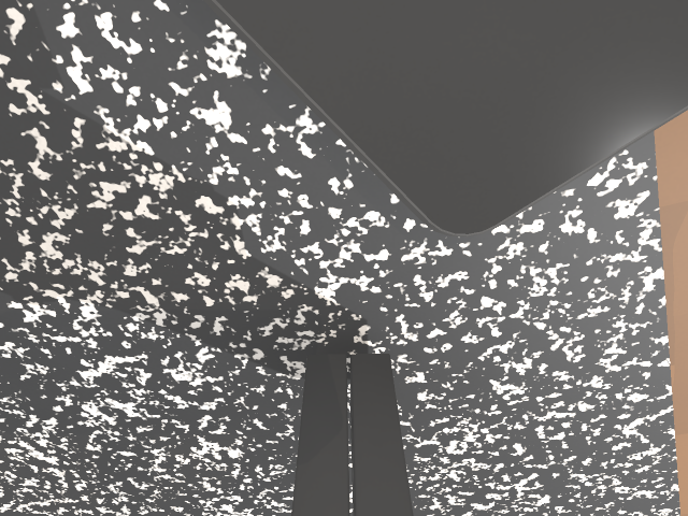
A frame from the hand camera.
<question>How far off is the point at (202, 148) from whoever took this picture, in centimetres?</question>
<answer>10.2</answer>
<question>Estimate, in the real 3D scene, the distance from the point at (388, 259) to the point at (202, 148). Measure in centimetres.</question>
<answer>4.4</answer>
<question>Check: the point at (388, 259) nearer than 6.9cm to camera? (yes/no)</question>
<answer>No.</answer>
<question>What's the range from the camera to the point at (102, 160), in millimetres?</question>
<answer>104</answer>
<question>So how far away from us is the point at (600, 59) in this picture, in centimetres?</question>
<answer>8.2</answer>
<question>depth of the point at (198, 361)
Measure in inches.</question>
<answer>5.6</answer>
